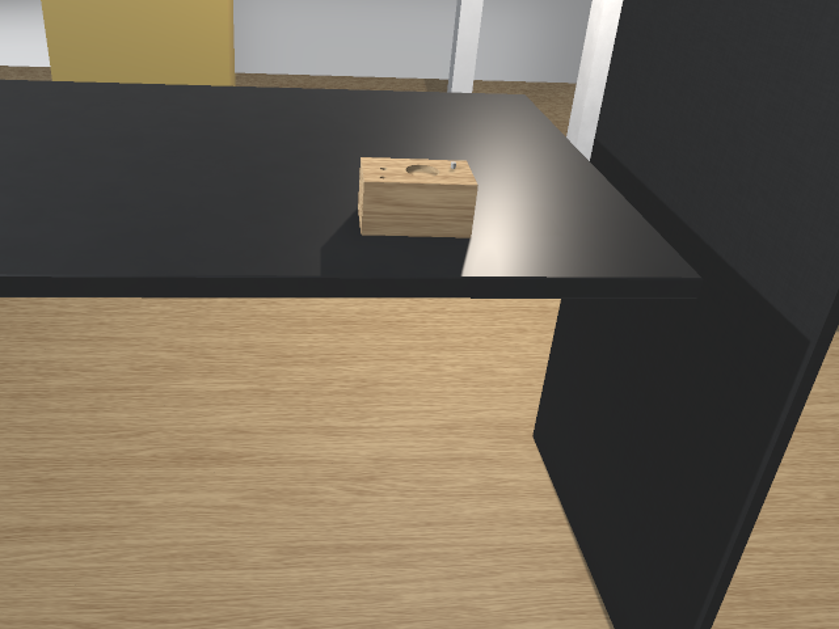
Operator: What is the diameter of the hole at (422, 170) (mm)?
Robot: 45
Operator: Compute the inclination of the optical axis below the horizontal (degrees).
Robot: 30
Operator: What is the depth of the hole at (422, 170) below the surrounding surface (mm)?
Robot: 6
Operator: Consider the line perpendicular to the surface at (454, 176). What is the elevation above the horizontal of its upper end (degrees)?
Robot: 90
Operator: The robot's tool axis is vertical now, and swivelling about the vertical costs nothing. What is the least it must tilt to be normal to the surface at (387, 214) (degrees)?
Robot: 90
